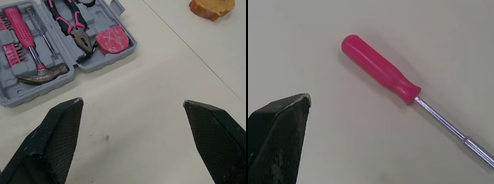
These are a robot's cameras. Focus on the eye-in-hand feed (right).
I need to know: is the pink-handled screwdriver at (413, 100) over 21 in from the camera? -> No
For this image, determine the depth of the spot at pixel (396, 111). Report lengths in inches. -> Approx. 10.1 in
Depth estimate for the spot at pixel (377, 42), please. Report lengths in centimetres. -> Approx. 28.0 cm
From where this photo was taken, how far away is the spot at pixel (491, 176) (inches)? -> Approx. 9.0 in
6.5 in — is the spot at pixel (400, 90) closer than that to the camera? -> No
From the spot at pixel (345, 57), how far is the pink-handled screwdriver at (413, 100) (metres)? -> Approx. 0.079 m
